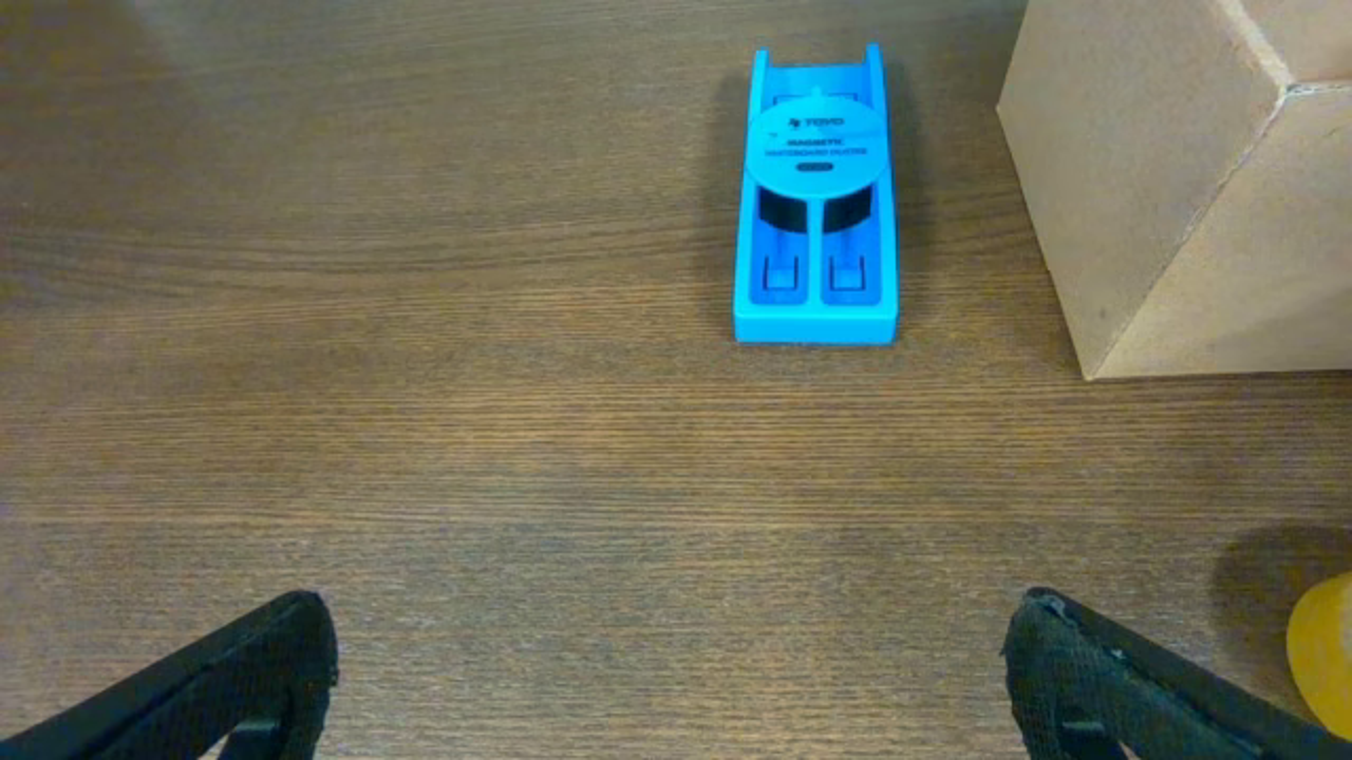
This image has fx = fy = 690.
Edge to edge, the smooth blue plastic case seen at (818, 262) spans 5.2 cm.
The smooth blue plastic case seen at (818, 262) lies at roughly 22.6 cm from the camera.
